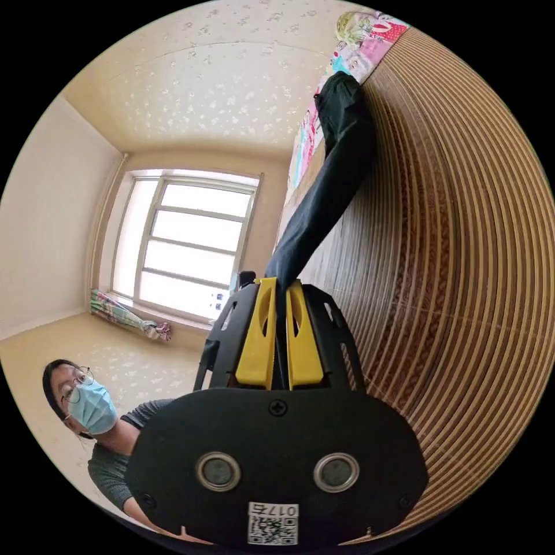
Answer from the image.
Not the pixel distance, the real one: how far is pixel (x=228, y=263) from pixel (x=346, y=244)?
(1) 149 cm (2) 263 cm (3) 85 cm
1
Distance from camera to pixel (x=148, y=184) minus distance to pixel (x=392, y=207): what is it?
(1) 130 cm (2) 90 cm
1
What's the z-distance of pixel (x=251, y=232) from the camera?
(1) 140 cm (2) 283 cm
1
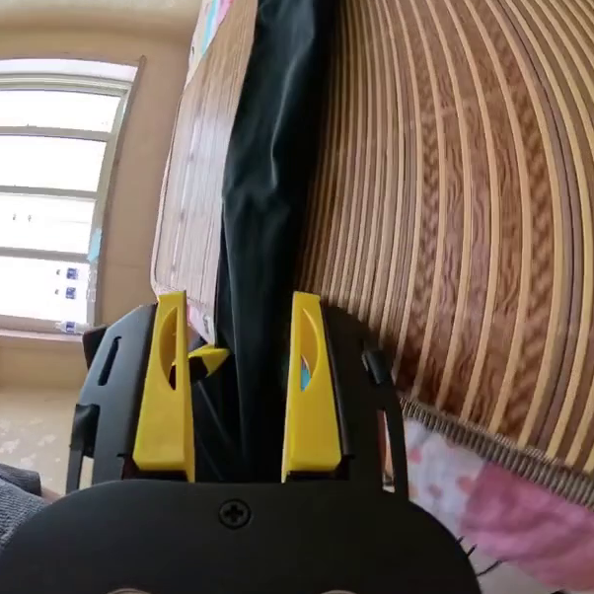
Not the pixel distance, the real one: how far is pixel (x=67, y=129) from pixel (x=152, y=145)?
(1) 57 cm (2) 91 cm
1
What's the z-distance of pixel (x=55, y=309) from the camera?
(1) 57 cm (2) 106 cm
2
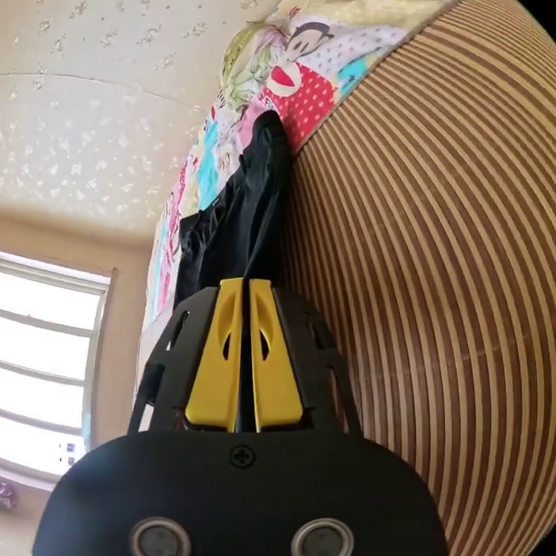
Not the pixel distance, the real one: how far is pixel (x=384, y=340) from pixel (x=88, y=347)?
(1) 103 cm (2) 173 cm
2
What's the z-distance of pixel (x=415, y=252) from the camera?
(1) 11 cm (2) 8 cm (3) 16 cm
1
